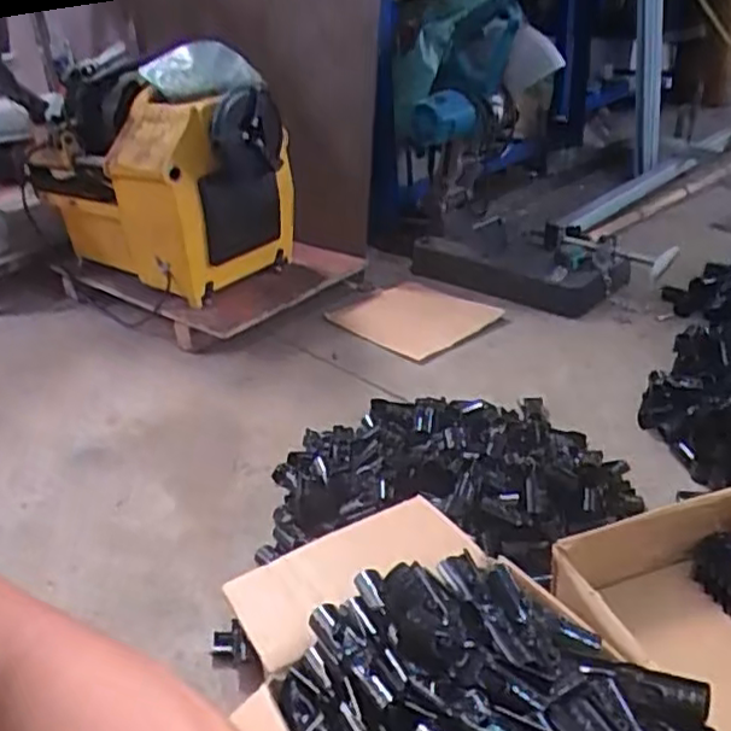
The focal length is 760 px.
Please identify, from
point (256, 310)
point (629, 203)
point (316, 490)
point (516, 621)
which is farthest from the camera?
point (629, 203)

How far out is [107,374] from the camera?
145.0 centimetres

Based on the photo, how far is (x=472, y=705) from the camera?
1.954 ft

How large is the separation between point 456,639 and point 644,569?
0.39 meters

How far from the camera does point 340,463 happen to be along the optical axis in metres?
1.12

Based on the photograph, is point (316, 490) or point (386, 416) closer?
point (316, 490)

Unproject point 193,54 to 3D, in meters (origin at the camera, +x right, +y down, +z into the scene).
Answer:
(-0.340, -0.614, 1.511)

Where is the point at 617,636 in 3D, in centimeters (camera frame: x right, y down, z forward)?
(24.8, 26.7, 75.3)

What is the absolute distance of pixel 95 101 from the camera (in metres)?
1.52

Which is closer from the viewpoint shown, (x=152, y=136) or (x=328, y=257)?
(x=152, y=136)

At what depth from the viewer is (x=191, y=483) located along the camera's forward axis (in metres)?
1.22

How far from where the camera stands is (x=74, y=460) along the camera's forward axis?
4.084ft

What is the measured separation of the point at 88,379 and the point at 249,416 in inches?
13.52

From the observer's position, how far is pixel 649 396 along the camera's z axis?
1.24m

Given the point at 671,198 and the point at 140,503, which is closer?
the point at 140,503

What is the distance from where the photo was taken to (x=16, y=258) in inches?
69.27

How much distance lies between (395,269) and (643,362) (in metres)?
0.68

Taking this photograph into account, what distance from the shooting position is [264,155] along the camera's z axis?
1472mm

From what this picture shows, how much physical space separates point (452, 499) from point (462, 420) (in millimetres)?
269

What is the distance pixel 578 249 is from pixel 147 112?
914 mm

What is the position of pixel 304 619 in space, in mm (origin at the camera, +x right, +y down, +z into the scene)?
(-60, 250, 753)

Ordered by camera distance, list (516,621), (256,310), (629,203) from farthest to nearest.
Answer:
(629,203), (256,310), (516,621)

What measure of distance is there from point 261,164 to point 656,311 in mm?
847
